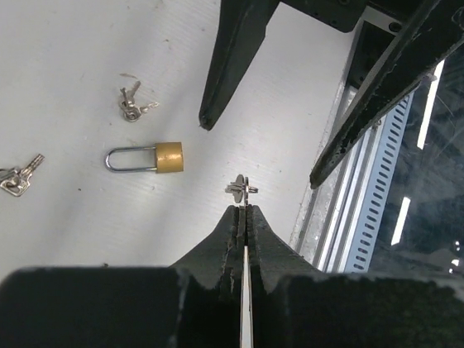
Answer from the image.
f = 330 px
Of the brass padlock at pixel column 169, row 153 and the small key at pixel column 16, row 184, how many sit further left in the photo than the small key at pixel column 16, row 184: none or one?

none

Rotating the image by a full turn, which half holds the small key at pixel column 16, row 184, left or right?

left

